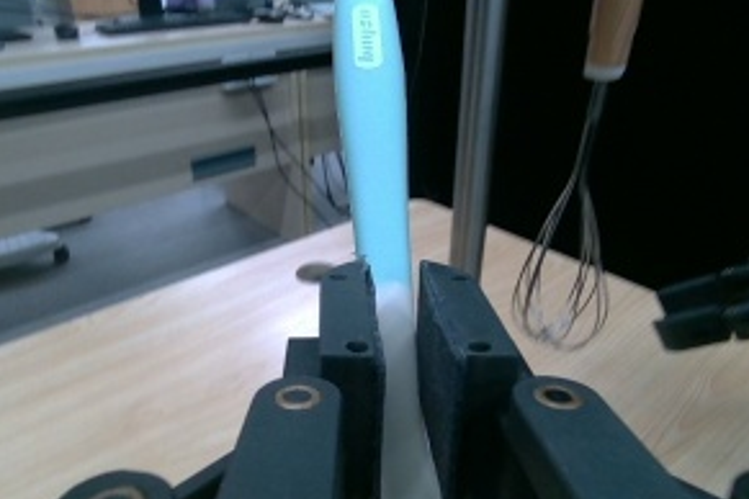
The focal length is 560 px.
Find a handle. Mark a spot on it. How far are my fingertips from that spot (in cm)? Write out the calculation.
Where the fingertips would meet: pixel (382, 314), depth ~ 11.4 cm
Handle: pixel (616, 21), depth ~ 22.7 cm
Forward = object depth - fingertip depth = 22.7 - 11.4 = 11.3 cm
Right of the fingertips ~ 10.6 cm
Down from the fingertips ~ -11.3 cm
Straight-line distance = sqrt(forward**2 + right**2 + down**2) = sqrt(11.3**2 + 10.6**2 + (-11.3)**2) = 19.2 cm
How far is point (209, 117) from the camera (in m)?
1.561
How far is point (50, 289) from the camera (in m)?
1.749
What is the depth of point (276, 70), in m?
1.325
